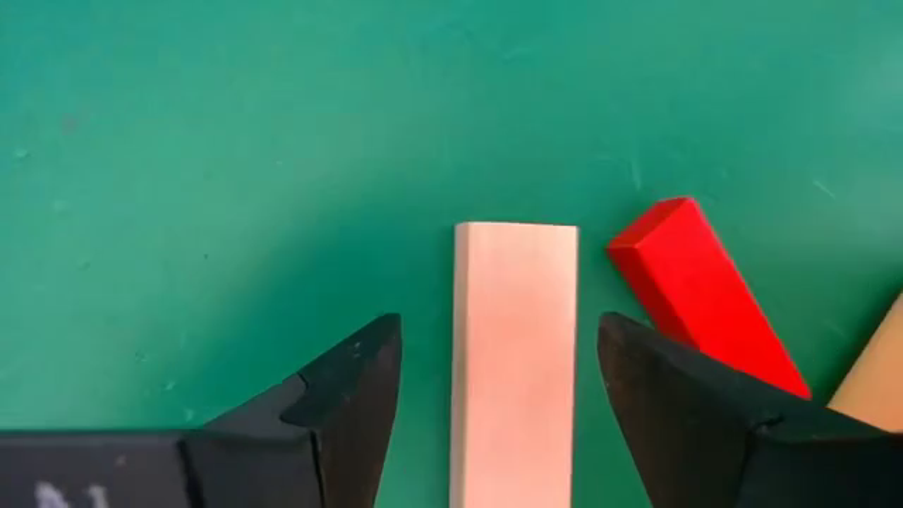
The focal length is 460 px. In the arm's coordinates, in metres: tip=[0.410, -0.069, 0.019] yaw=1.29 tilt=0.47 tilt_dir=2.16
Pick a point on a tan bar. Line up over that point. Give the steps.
Tan bar: at (515, 352)
Going straight down, the gripper lands at: (493, 336)
Gap right in the image: about 0.006 m
Gap up in the image: about -0.005 m
Image right, in the arm's axes = (cos(yaw), sin(yaw)) = (cos(1.29), sin(1.29)) = (0.277, 0.961)
Image up, in the arm's axes = (-sin(yaw), cos(yaw)) = (-0.961, 0.277)
Move = gap right * image right + gap up * image up = 0.006 * (0.277, 0.961) + (-0.005) * (-0.961, 0.277) = (0.006, 0.004) m
Goal = tip + move = (0.410, -0.069) + (0.006, 0.004) = (0.416, -0.065) m
Length of the move = sqrt(0.006^2 + 0.004^2) = 0.007 m
Lined up already (within 0.02 m)? 0.007 < 0.02, so yes
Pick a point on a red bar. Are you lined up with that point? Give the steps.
Red bar: at (700, 288)
Going straight down, the gripper lands at: (493, 336)
Gap right in the image: about 0.062 m
Gap up in the image: about 0.010 m
Image right, in the arm's axes = (cos(yaw), sin(yaw)) = (cos(1.29), sin(1.29)) = (0.277, 0.961)
Image up, in the arm's axes = (-sin(yaw), cos(yaw)) = (-0.961, 0.277)
Move = gap right * image right + gap up * image up = 0.062 * (0.277, 0.961) + 0.010 * (-0.961, 0.277) = (0.008, 0.062) m
Goal = tip + move = (0.410, -0.069) + (0.008, 0.062) = (0.418, -0.007) m
Length of the move = sqrt(0.008^2 + 0.062^2) = 0.063 m
Lined up (within 0.02 m)? 0.063 >= 0.02, so no
